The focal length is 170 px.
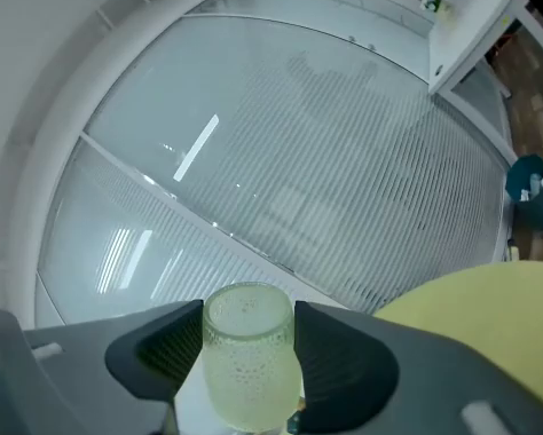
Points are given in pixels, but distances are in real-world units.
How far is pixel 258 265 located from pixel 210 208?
25.2 cm

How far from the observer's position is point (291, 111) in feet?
1.898

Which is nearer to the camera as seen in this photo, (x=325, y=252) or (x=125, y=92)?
(x=325, y=252)

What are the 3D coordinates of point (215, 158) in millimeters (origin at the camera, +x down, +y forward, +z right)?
(-214, 585, -198)

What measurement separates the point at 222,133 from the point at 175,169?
0.229 m

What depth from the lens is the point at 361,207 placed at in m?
0.539

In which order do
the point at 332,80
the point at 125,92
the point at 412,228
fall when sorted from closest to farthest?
the point at 412,228 < the point at 332,80 < the point at 125,92

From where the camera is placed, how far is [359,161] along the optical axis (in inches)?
21.64

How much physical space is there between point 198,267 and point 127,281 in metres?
0.355

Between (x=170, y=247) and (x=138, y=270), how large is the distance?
0.624 ft

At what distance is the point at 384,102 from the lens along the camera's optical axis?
1.823 feet

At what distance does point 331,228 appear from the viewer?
0.541 m

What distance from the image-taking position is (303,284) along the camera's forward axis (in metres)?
0.499

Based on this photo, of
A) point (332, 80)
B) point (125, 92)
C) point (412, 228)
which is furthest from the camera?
point (125, 92)

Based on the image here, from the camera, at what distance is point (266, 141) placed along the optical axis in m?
0.577

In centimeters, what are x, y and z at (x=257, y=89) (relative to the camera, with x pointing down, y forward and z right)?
(-50.8, 59.5, -4.8)

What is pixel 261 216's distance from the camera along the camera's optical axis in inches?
21.99

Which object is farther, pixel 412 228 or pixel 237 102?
pixel 237 102

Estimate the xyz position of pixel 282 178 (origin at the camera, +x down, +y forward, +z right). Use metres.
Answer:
(-0.130, 0.564, 0.037)

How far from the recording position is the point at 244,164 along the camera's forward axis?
22.68 inches

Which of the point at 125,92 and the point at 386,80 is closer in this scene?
the point at 386,80

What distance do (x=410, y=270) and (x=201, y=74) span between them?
1.161 m

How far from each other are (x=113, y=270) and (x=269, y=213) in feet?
2.389
